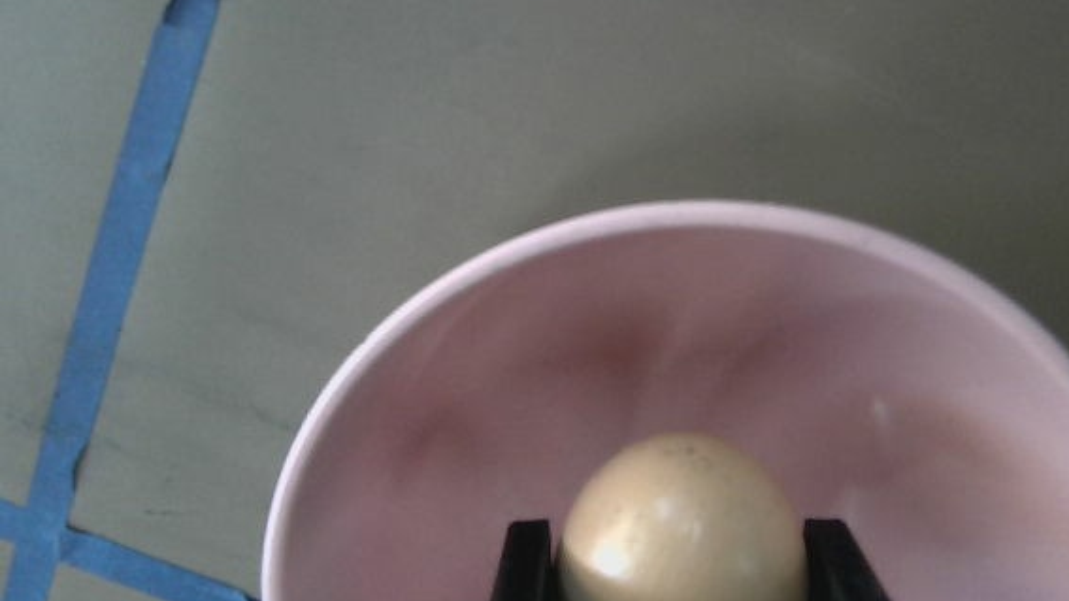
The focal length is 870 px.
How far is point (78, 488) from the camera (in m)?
0.195
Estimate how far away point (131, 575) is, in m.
0.200
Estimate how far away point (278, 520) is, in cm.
13.2
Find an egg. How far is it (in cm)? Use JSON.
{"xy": [681, 552], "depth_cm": 13.3}
